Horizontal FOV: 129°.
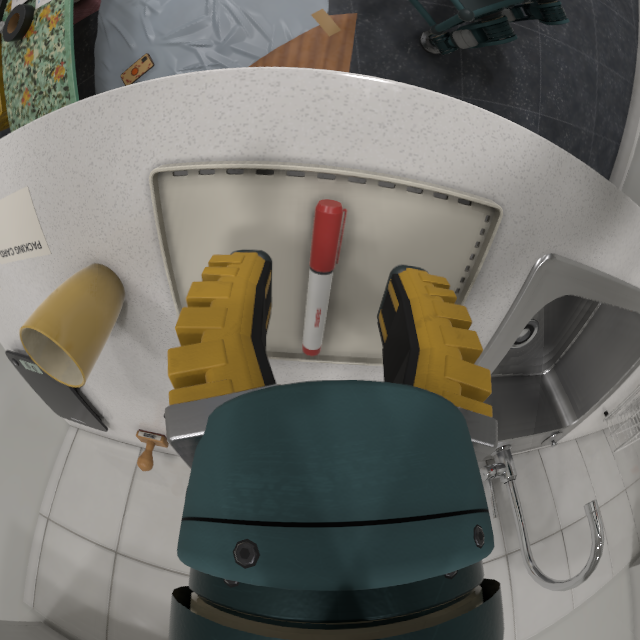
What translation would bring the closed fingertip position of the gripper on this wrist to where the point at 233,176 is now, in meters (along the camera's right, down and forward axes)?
(-0.060, -0.085, 0.045)

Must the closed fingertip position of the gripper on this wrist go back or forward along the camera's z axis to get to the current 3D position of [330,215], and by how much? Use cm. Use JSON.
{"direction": "forward", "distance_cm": 4.6}

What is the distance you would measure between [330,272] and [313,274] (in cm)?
1.2

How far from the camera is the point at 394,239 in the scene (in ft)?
0.64

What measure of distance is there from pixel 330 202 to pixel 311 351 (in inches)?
5.10

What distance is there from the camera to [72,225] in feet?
0.58

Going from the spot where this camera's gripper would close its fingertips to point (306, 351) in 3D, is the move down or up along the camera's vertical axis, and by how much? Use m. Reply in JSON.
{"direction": "down", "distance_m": 0.036}

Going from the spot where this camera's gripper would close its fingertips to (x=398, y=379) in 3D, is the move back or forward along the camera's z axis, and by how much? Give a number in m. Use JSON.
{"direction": "back", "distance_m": 0.035}

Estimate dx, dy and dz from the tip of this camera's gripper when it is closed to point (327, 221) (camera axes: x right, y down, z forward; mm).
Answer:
(1, -52, 49)

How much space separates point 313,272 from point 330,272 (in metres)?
0.01

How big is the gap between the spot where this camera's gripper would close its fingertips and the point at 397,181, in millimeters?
99

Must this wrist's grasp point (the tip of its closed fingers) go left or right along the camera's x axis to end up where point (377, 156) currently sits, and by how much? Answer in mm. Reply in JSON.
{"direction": "right", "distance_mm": 33}

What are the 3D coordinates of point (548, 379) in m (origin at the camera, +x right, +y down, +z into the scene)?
(0.626, 0.163, 0.595)

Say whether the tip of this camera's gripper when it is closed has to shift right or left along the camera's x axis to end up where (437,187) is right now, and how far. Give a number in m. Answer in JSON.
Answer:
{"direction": "right", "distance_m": 0.072}

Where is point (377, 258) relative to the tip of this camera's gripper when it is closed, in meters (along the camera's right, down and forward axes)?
(0.039, -0.038, 0.088)

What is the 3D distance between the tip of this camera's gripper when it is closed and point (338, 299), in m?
0.12

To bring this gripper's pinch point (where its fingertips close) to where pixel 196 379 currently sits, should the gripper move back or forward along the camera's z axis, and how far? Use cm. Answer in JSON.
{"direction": "back", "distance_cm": 5.1}

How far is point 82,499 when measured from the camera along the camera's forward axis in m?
0.38

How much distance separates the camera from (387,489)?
0.108ft

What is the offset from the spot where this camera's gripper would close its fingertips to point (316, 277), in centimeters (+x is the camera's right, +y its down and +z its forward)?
(-0.6, -2.2, 7.9)
